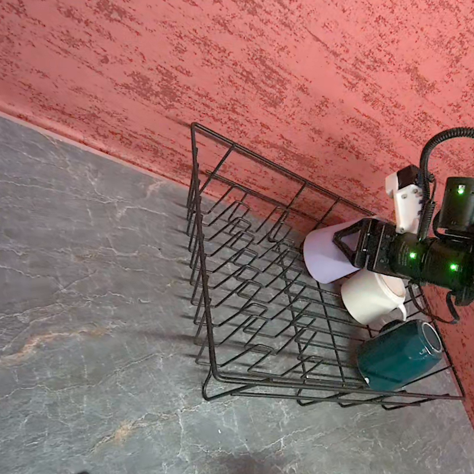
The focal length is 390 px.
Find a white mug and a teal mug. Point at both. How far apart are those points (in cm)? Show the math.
White mug: at (373, 294), depth ≈ 65.2 cm
Teal mug: at (396, 356), depth ≈ 58.4 cm
Gap in the image plane ≈ 8.6 cm
Depth gap = 65.2 - 58.4 = 6.8 cm
Total distance = √(gap in the image plane² + depth gap²) = √(8.6² + 6.8²) = 11.0 cm
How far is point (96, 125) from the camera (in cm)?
53.2
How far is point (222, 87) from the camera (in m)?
0.52
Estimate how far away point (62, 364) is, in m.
0.37
